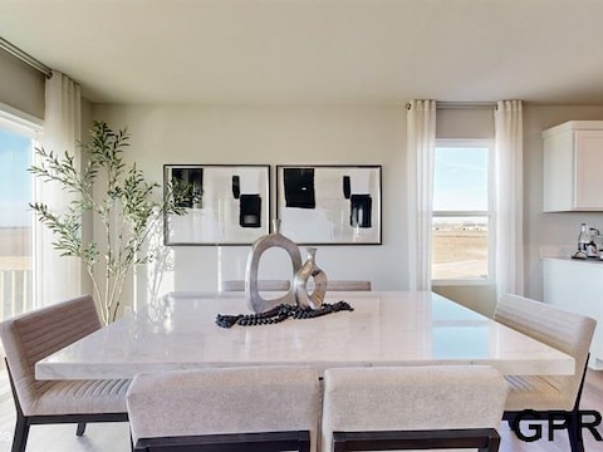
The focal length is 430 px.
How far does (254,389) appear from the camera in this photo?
1008 mm

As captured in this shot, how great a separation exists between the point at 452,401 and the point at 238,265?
3193 mm

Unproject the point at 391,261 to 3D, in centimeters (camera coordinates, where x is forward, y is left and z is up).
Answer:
(411, -86, -34)

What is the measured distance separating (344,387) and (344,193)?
10.4ft

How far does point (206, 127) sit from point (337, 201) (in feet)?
4.65

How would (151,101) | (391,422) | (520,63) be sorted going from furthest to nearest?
(151,101), (520,63), (391,422)

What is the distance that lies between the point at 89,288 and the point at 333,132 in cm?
267

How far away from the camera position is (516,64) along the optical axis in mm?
3061

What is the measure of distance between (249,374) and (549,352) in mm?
944

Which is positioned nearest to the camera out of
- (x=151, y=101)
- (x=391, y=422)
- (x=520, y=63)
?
(x=391, y=422)

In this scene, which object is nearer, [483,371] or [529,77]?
[483,371]

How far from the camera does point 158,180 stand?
4.04 meters

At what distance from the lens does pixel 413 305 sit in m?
2.16

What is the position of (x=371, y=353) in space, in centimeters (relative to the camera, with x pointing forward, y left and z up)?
(132, -21, -39)

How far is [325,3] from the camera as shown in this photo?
2224 mm

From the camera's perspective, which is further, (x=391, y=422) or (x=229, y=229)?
(x=229, y=229)

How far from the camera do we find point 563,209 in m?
3.81

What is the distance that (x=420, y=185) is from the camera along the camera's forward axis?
3922 mm

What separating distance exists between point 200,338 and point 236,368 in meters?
0.44

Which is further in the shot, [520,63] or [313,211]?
[313,211]

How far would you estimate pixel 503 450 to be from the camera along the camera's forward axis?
2174 millimetres

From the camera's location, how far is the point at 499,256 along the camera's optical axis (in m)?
3.96

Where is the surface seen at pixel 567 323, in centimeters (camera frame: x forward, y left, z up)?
(172, -107, -39)
